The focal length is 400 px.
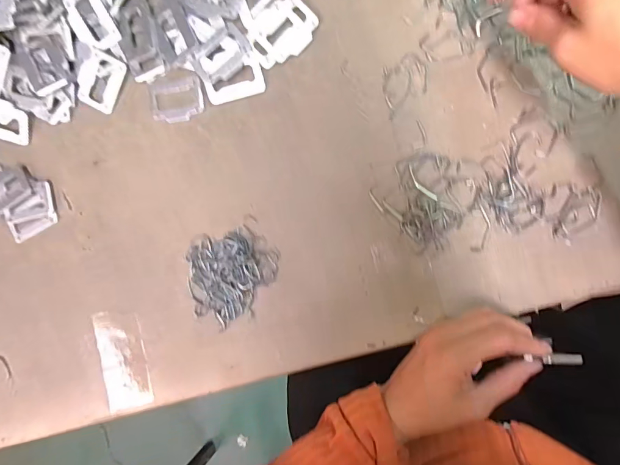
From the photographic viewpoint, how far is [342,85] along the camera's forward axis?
352 millimetres

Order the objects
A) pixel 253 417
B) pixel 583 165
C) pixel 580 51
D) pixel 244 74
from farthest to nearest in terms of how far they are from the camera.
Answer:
pixel 253 417 → pixel 244 74 → pixel 583 165 → pixel 580 51

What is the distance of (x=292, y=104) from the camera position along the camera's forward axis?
0.36 m

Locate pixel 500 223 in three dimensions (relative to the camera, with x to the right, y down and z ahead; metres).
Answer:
(0.157, -0.008, 0.323)

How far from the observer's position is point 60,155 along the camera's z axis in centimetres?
40.4

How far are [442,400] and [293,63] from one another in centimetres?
29.9

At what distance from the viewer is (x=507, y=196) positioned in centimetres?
32.1

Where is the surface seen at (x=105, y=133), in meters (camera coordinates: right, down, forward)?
(-0.194, -0.094, 0.394)

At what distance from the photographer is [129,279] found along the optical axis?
38.5cm

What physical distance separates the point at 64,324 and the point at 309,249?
0.828ft

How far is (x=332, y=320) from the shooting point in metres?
0.35

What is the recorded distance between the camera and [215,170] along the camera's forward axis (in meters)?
0.37

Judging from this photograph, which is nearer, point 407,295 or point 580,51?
point 580,51

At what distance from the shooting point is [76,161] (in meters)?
0.40

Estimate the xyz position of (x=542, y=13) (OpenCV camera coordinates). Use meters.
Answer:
(0.145, -0.136, 0.241)

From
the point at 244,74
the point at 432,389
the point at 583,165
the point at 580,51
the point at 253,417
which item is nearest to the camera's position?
the point at 580,51

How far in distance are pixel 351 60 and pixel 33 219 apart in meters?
0.34

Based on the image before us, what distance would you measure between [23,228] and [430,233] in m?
0.39

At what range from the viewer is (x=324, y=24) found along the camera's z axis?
0.35 metres

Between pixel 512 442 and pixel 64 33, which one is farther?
pixel 64 33

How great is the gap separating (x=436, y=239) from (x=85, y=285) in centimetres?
32.8

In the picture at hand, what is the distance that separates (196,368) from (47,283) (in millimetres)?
171

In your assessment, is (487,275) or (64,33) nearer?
(487,275)
